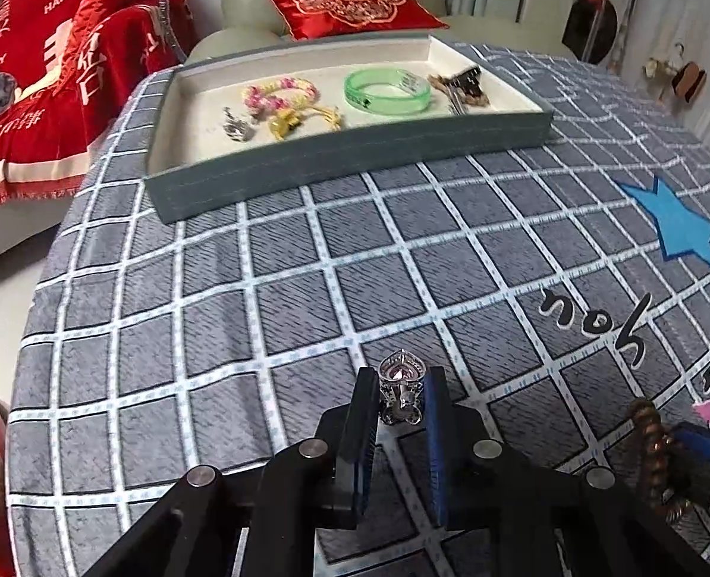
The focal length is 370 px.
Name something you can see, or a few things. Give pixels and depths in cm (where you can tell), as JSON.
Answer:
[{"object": "grey tray", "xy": [351, 154], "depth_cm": 21.1}, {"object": "red cushion", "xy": [348, 0], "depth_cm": 73.5}, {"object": "silver heart-shaped hair clip", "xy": [402, 392], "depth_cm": 13.0}, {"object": "red blanket", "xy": [42, 56]}, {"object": "grey checked cloth", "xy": [339, 282], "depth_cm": 17.4}, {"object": "green bangle", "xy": [388, 90]}]

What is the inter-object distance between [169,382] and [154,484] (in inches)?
1.80

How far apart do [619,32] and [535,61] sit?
6.637ft

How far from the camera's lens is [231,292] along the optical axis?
170 millimetres

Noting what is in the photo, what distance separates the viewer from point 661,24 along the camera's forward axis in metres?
1.192

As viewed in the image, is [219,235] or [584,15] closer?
[219,235]

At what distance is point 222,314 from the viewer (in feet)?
0.535

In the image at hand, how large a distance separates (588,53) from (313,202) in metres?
1.813

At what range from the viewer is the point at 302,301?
6.61 inches

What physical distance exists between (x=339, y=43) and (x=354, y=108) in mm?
126

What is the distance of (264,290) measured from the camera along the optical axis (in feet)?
0.564

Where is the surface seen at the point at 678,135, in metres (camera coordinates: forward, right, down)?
(0.334, 0.450, -0.222)

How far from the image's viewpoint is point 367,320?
0.529 ft

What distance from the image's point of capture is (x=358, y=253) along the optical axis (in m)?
0.185

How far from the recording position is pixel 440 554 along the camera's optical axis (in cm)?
10.2

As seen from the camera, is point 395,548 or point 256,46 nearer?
point 395,548

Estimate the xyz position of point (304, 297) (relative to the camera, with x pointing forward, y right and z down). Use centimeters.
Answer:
(16.9, -2.3, 0.4)

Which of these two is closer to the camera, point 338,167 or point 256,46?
point 338,167
